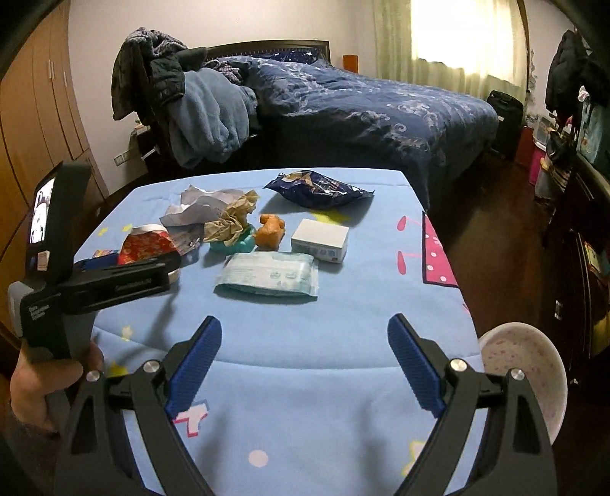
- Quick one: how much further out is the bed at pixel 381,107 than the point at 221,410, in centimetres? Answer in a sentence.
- The range offset of the bed at pixel 381,107 beyond the point at 221,410 is 39.4 cm.
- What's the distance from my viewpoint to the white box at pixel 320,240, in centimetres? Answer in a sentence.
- The estimated depth of the white box at pixel 320,240 from the camera is 21.7 cm.
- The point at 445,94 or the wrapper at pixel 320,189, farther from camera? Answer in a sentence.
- In terms of distance to the camera, between the point at 445,94 and the wrapper at pixel 320,189 the larger belongs to the point at 445,94.
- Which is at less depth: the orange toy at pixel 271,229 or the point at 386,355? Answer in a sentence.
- In the comparison between the orange toy at pixel 271,229 and the point at 386,355, the closer to the camera is the point at 386,355.
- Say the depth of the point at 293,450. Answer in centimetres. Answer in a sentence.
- The point at 293,450 appears at a camera distance of 11.1 cm.
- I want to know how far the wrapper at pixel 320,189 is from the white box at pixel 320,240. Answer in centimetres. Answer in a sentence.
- A string stretched from the wrapper at pixel 320,189 to the white box at pixel 320,240 would measure 10.8 cm.
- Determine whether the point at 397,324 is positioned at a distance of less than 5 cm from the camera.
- Nope.
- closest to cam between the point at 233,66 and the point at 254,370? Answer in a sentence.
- Between the point at 233,66 and the point at 254,370, the one closer to the camera is the point at 254,370.
